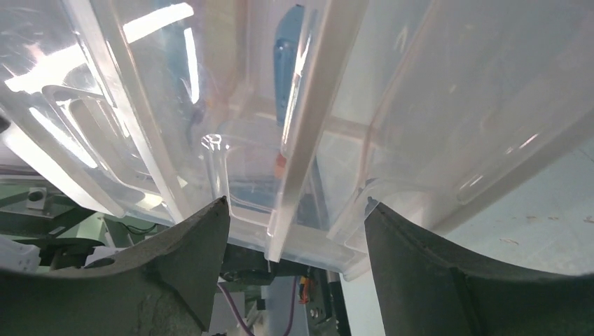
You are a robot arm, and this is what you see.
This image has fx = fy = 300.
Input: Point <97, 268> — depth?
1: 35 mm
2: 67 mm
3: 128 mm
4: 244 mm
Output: 2: 67 mm
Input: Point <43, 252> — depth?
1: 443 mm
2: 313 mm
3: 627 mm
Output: 1: 443 mm
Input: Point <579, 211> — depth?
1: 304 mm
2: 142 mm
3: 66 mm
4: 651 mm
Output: 2: 142 mm
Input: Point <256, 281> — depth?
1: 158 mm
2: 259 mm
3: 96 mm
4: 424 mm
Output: 4: 424 mm
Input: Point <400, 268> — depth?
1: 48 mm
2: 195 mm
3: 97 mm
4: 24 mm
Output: 3: 97 mm
